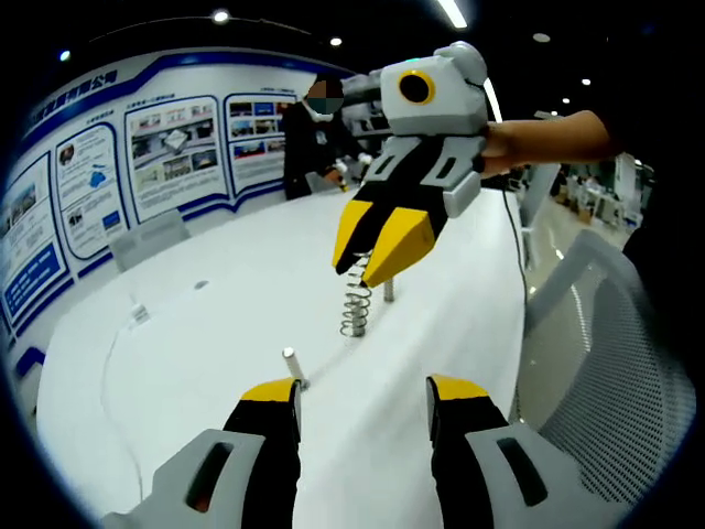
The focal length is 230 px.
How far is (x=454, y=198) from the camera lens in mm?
123

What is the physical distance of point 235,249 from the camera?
2.090 ft

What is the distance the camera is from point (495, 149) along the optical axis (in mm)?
159

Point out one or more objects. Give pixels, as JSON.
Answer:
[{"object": "spring", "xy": [356, 303]}, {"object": "mesh chair", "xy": [618, 331]}]

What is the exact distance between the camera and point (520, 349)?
9.35 inches

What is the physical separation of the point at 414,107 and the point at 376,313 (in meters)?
0.273

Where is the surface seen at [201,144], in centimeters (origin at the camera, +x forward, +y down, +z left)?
(155.5, -115.3, 146.8)

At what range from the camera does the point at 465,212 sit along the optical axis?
2.688 feet

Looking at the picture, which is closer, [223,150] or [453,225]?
[453,225]

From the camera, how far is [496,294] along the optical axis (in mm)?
348

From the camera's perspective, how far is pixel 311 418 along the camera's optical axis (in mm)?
195

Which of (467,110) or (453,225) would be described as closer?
(467,110)

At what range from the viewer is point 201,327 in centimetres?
32.0

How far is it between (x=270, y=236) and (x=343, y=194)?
0.693 metres

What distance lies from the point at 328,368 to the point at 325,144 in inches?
60.09

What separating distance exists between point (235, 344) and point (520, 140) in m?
0.430

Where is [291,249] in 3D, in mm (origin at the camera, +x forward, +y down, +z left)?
(588, -53, 178)

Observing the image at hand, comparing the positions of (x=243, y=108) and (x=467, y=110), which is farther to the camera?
(x=243, y=108)
